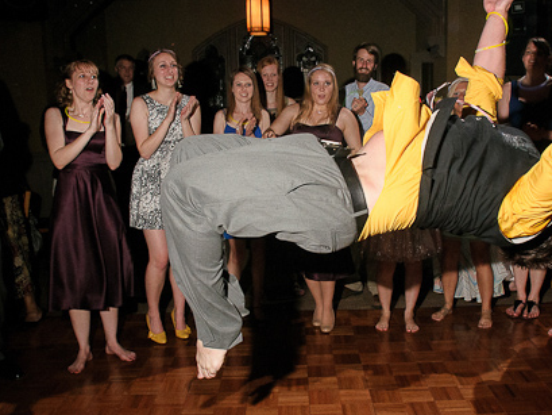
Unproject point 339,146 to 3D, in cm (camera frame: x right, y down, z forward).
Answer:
(22, -21, 191)

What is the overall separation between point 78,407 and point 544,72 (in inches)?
136

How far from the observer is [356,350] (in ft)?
10.6

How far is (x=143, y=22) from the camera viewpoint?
8.50 m

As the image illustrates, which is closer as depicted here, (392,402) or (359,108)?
(392,402)

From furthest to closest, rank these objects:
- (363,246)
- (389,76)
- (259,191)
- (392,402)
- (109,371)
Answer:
1. (389,76)
2. (363,246)
3. (109,371)
4. (392,402)
5. (259,191)

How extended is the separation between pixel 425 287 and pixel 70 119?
279 centimetres

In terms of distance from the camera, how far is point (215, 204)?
163 cm

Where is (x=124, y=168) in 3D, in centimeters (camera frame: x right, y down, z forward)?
(-133, -35, 512)

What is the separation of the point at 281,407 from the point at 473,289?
1.87 m

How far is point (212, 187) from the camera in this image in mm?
1633

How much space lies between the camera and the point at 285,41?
846cm

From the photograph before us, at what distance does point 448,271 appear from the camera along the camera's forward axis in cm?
368

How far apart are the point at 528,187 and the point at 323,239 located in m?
0.62

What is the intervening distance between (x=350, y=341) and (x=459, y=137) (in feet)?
6.26

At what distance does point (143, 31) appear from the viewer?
27.9ft

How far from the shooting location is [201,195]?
1.64 m

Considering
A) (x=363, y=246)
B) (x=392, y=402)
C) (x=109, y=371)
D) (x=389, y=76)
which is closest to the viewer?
(x=392, y=402)

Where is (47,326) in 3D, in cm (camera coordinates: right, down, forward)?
(-150, 79, 383)

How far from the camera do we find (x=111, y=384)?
299 centimetres

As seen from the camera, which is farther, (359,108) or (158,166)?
(359,108)

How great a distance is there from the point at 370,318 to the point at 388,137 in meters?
2.23

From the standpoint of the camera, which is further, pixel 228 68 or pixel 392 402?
pixel 228 68
